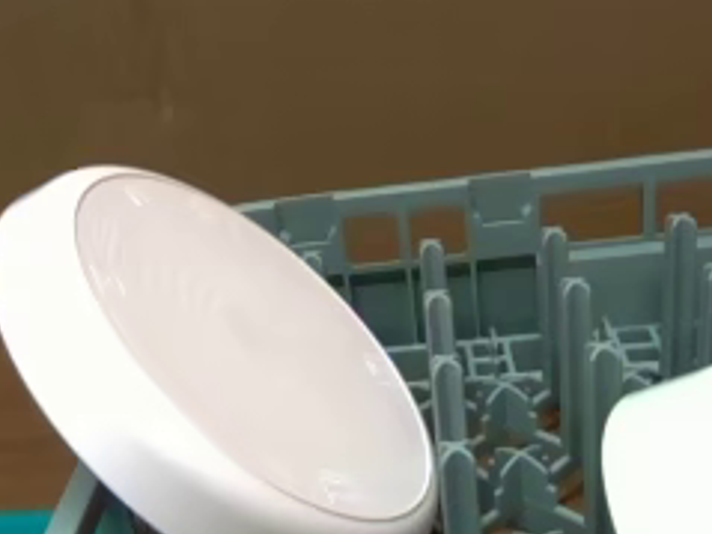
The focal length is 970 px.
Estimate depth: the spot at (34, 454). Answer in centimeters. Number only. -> 48.9
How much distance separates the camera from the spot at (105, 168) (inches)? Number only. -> 13.2
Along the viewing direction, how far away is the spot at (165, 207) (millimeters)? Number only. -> 344
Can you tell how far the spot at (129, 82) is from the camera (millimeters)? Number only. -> 594
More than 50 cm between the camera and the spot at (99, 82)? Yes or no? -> Yes.
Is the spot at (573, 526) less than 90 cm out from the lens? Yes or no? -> Yes.
